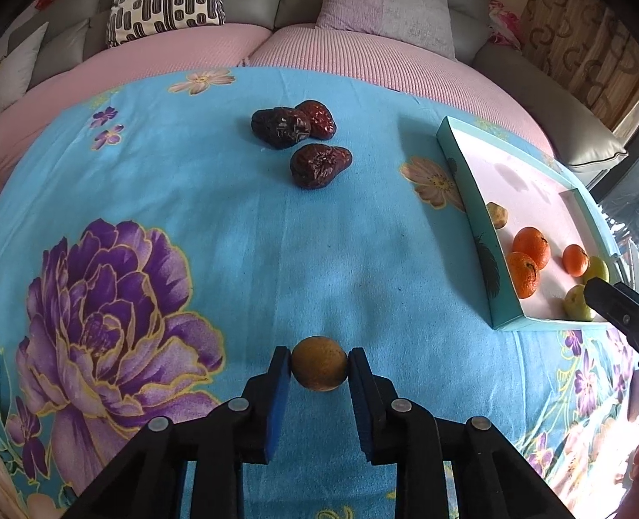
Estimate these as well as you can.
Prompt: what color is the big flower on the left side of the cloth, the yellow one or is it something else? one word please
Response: purple

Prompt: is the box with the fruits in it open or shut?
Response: it's open

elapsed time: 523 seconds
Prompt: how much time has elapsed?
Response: 523 seconds

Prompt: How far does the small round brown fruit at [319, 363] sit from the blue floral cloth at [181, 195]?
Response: approximately 15.2 cm

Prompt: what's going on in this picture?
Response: a black gripper is at a round brown object on a blue floral cloth, with three wrinkled dark red dates nearby and an open box of small fruits to the right.

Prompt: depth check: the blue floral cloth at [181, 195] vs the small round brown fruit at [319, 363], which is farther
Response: the blue floral cloth

